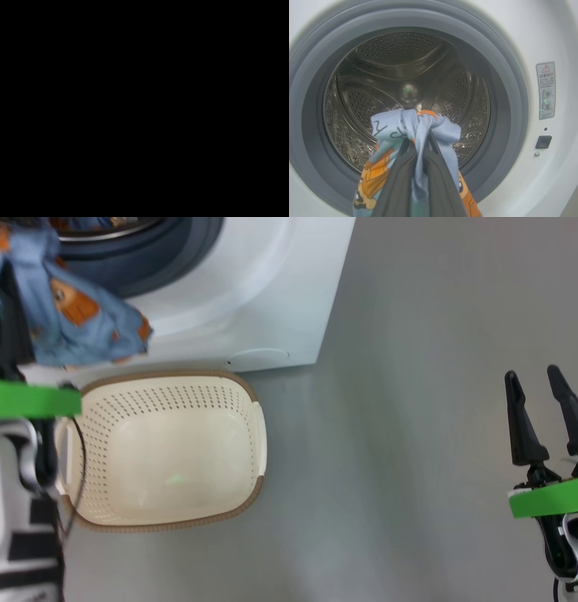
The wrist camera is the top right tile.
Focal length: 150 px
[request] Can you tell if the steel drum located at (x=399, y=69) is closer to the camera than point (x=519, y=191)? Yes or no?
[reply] no
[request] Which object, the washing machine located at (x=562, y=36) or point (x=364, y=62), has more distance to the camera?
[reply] point (x=364, y=62)
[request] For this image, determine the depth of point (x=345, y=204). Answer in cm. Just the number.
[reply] 22
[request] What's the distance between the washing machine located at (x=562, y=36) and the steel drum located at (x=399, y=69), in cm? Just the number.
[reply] 42
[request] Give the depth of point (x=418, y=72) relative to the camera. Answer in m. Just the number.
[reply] 0.51
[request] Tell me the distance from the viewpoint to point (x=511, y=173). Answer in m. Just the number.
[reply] 0.24
